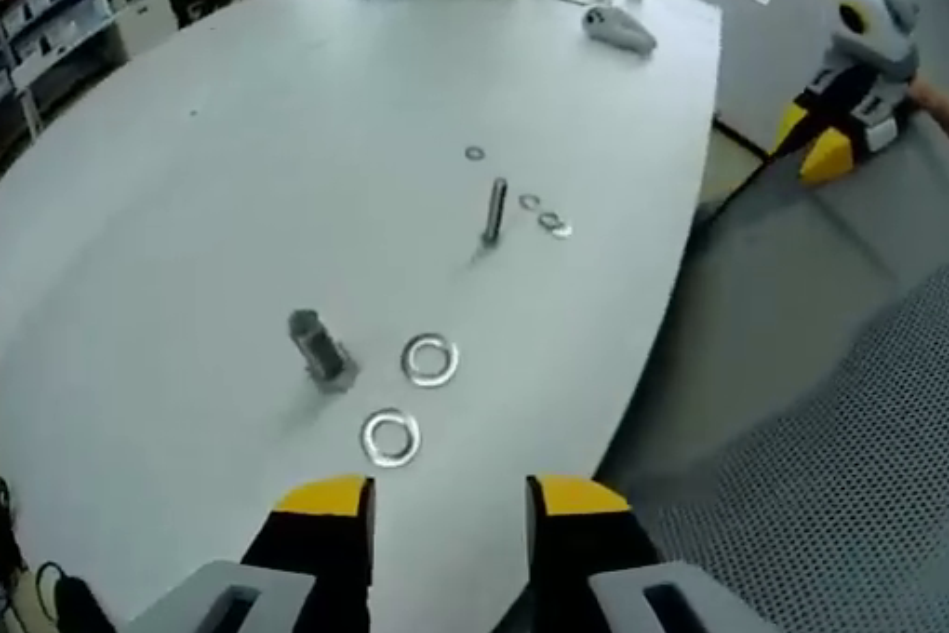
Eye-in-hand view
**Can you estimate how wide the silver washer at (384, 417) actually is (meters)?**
0.035 metres

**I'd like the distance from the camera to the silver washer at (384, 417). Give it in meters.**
0.234 metres

